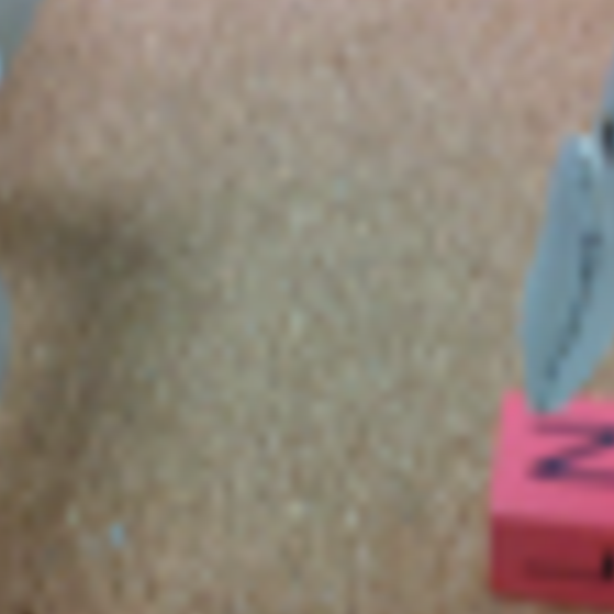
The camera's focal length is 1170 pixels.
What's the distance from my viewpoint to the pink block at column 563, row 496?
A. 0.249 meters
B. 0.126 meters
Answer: A
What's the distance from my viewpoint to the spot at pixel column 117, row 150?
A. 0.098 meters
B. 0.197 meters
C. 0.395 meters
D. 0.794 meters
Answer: C
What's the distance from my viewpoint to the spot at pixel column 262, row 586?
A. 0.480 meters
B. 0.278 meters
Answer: B
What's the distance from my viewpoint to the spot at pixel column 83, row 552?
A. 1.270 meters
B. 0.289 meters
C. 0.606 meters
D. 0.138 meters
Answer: B
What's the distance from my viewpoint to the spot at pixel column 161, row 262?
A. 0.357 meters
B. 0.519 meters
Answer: A
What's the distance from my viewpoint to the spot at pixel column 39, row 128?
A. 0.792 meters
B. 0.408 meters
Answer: B
